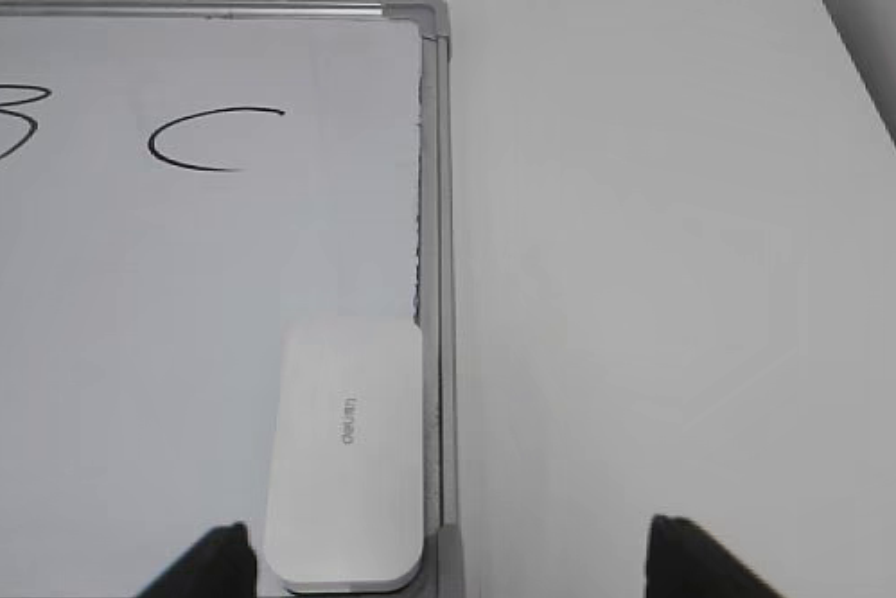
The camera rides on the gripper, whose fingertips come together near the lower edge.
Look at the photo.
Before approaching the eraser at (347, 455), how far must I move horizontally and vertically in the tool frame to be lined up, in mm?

38 mm to the left, then 97 mm down

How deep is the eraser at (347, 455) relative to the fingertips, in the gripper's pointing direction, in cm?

~22.0 cm

